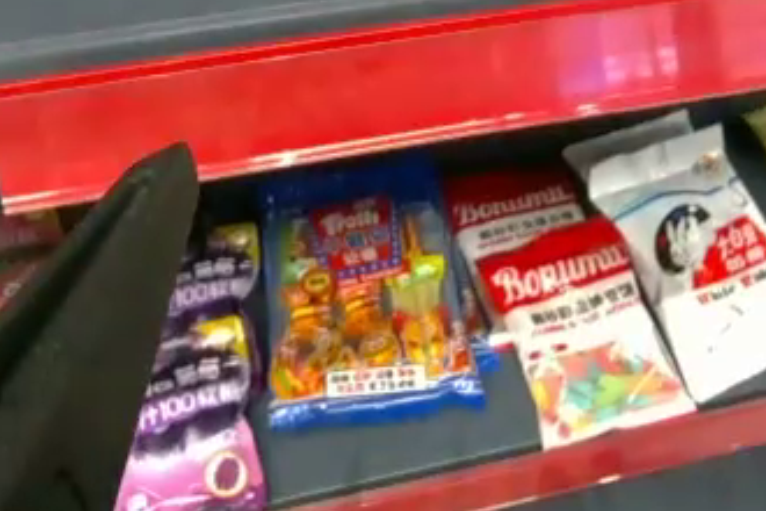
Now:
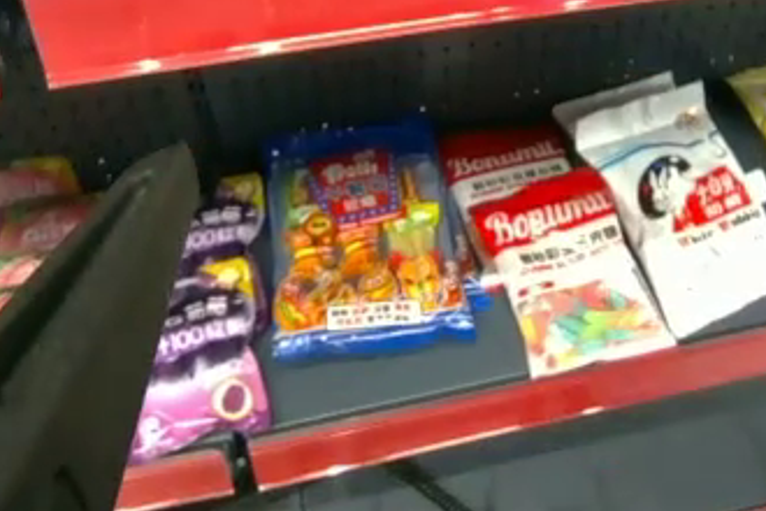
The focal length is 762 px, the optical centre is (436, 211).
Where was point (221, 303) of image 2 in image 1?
[214, 365]
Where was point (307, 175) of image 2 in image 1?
[305, 225]
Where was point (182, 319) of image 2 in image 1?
[172, 384]
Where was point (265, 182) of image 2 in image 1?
[261, 232]
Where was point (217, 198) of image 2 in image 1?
[209, 249]
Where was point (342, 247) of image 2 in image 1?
[342, 305]
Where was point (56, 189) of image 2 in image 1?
[40, 238]
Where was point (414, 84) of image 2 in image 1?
hidden
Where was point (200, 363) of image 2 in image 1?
[191, 434]
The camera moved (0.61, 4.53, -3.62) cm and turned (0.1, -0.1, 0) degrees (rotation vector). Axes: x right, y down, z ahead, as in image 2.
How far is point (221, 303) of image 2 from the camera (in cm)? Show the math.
Match in image 1: (214, 365)
Lens distortion: small
Corrected for the turn = (214, 365) rotated by (-0.1, 0.1, 0) degrees = (215, 366)
Shift in y = 366 - 303 = 63 px
Pixels from centre = 366 - 211 = 155 px
Depth = (focal length · move down - pixels from centre · move ahead) / shift = (762 · 4.53 - 155 · (-3.62)) / 63 = (3451.86 - (-561.1)) / 63 = 4012.96 / 63 = 63.7 cm
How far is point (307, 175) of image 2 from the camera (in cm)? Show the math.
Match in image 1: (305, 225)
Lens distortion: small
Corrected for the turn = (305, 225) rotated by (-0.1, 0.1, 0) degrees = (306, 226)
Shift in y = 226 - 175 = 51 px
Pixels from centre = 226 - 211 = 15 px
Depth = (focal length · move down - pixels from centre · move ahead) / shift = (762 · 4.53 - 15 · (-3.62)) / 51 = (3451.86 - (-54.3)) / 51 = 3506.16 / 51 = 68.7 cm
